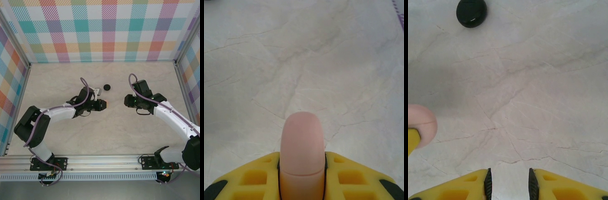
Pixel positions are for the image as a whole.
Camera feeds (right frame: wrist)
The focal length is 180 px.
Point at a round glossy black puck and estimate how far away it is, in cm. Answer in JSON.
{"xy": [471, 12], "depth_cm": 26.3}
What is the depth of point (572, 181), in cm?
7.3
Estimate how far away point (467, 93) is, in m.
0.276
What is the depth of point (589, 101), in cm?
21.8
